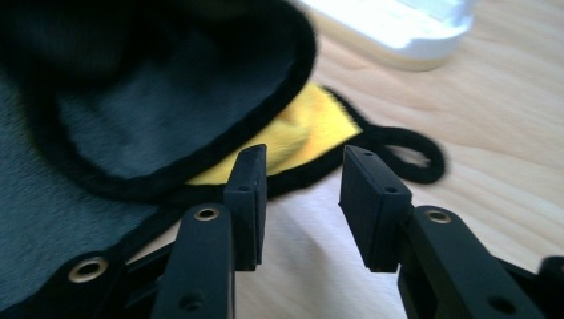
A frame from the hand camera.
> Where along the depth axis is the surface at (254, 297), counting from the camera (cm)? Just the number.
11.4
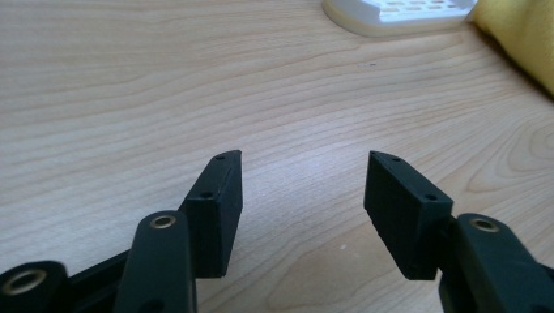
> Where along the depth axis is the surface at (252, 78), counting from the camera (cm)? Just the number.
17.3
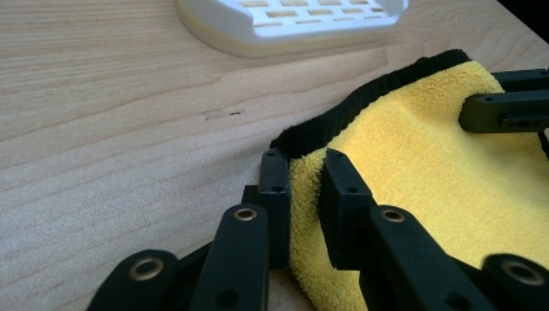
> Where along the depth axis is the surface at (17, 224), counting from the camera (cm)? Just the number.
8.0
